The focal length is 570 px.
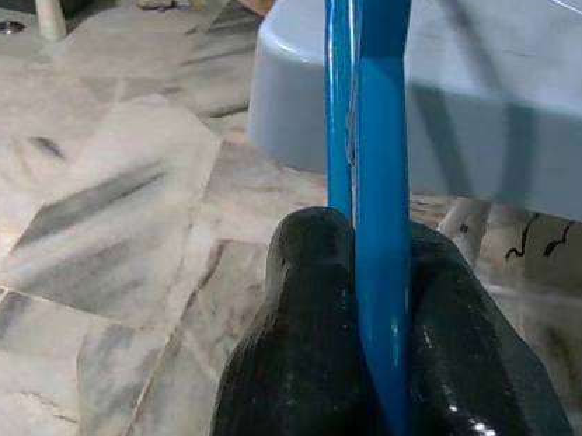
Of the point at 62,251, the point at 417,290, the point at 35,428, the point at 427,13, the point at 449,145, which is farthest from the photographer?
the point at 62,251

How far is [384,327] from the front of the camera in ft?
0.212

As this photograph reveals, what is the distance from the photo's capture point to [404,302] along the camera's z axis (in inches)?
2.60

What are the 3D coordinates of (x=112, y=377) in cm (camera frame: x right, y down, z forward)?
(-27.5, 24.8, 91.0)

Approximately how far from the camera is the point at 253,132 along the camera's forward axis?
0.210 metres

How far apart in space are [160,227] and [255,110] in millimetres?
981

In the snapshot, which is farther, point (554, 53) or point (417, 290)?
point (554, 53)

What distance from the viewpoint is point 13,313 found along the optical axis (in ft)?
3.250

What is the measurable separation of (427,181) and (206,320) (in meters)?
0.847

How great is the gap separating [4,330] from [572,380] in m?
0.945

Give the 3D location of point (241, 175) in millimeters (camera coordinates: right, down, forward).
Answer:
(-107, -95, 1285)

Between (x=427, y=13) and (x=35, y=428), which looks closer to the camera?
(x=427, y=13)

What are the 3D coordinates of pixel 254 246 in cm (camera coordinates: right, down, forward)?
(-7.0, 5.4, 113.0)

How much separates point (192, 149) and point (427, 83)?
3.945 ft

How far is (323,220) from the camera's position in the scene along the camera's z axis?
0.281 feet

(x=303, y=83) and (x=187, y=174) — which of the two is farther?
(x=187, y=174)

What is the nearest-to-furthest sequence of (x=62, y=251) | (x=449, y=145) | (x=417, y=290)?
1. (x=417, y=290)
2. (x=449, y=145)
3. (x=62, y=251)

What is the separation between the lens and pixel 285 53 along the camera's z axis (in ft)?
0.619

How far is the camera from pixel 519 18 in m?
0.239

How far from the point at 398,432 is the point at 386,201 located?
0.088 feet

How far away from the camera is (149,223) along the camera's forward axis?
3.806 ft

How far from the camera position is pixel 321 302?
0.222 feet

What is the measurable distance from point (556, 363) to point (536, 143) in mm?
904
